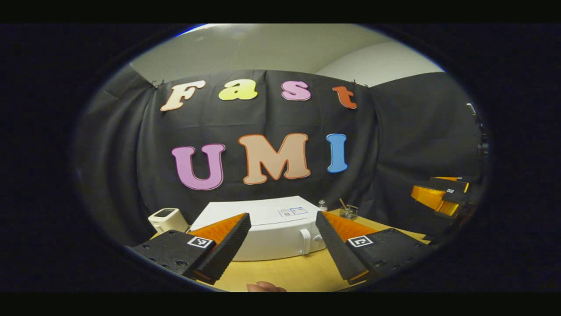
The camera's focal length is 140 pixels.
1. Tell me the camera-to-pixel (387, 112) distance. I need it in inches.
24.7 inches
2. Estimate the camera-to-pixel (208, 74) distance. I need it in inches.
22.1 inches
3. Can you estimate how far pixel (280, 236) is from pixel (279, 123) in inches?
21.0 inches
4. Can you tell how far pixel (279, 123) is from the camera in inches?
25.1 inches
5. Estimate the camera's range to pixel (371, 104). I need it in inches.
26.7 inches
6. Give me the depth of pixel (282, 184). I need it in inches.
25.6 inches
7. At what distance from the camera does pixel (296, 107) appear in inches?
25.9 inches
